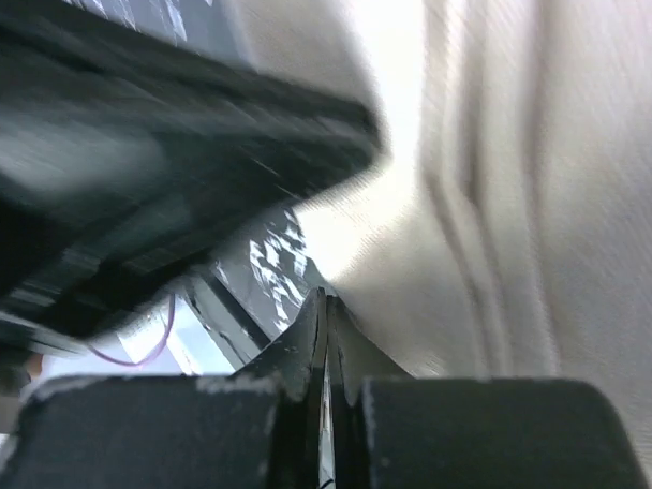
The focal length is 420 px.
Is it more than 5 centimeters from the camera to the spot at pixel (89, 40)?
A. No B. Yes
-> B
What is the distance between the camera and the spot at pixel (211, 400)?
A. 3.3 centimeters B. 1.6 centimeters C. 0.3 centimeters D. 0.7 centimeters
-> A
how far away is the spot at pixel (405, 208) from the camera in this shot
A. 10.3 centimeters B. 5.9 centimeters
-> A
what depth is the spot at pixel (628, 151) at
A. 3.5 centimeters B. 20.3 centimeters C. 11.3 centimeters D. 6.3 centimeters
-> D
